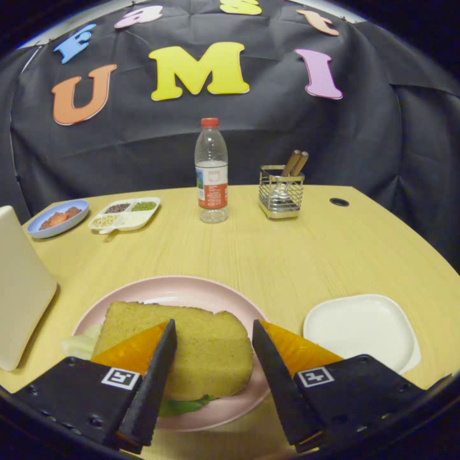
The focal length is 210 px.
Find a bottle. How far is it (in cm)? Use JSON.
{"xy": [209, 149], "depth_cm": 34.4}
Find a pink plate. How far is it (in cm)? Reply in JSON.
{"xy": [181, 291], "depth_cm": 23.9}
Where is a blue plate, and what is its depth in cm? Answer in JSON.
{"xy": [56, 229], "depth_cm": 38.2}
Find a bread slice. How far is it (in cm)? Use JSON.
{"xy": [212, 366], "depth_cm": 11.0}
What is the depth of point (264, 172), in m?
0.434
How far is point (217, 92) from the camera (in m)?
0.555
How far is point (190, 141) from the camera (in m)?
0.655
